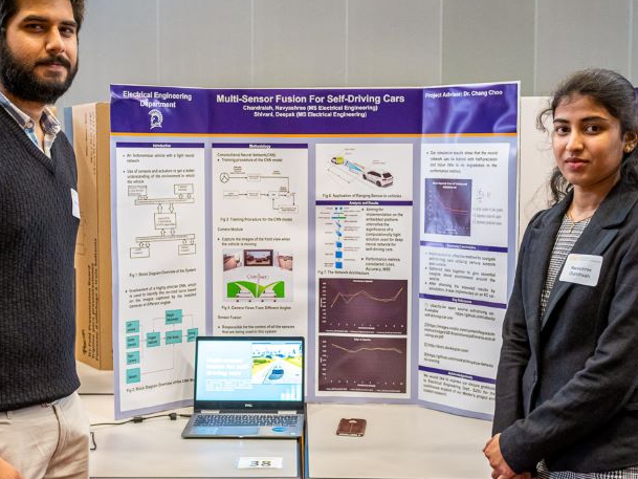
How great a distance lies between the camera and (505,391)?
1.74m

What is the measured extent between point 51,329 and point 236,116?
3.98ft

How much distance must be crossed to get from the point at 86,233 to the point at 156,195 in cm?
43

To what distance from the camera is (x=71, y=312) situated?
151cm

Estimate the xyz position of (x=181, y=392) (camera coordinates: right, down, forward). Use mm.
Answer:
(-529, 588, 2334)

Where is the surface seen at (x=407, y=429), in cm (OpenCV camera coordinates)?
(31, 68, 222)

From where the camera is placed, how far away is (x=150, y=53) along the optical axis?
3.63 metres

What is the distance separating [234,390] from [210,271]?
460 millimetres

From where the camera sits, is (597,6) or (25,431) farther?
(597,6)

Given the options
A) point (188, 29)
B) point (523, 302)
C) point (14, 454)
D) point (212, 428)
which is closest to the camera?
point (14, 454)

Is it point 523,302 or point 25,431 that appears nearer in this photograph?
point 25,431

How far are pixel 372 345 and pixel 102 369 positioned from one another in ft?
3.69

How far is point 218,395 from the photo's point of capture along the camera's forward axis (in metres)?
2.28

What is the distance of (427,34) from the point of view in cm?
362

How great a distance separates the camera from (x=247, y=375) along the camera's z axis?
229cm

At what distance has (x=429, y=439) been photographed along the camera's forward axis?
214cm

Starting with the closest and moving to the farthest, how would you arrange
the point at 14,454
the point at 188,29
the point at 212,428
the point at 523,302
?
the point at 14,454, the point at 523,302, the point at 212,428, the point at 188,29

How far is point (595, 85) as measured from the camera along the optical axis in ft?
4.99

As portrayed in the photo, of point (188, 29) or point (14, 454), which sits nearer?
point (14, 454)

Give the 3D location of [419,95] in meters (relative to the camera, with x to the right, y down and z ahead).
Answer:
(0.39, -0.56, 2.36)

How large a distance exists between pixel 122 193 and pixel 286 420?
3.34ft

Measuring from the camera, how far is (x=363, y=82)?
366cm

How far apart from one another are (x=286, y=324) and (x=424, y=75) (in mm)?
1967
